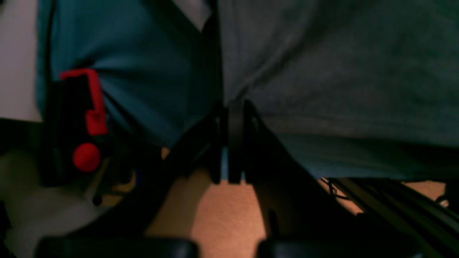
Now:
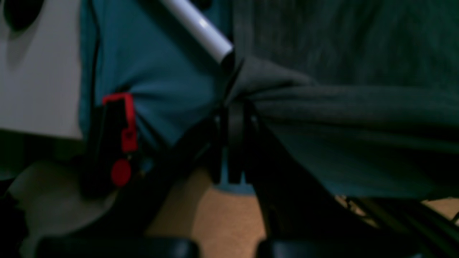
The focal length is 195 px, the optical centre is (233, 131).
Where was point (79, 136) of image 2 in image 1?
[38, 118]
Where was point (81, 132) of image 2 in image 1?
[40, 113]
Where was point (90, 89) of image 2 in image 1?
[47, 64]
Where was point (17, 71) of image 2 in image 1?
out of view
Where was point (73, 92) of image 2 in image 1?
[28, 68]
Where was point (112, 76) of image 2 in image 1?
[71, 49]
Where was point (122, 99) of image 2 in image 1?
[85, 75]
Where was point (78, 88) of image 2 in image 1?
[33, 64]
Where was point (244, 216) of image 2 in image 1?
[231, 201]
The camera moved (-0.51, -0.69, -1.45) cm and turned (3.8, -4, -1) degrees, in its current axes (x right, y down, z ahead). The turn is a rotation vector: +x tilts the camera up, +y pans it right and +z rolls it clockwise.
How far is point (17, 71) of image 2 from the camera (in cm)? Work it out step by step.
In image 1: out of view, so can't triangulate
Depth ≈ 22.4 cm
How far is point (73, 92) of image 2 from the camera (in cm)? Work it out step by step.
In image 1: (28, 68)
Lens distortion: too large to triangulate
Depth ≈ 20.8 cm
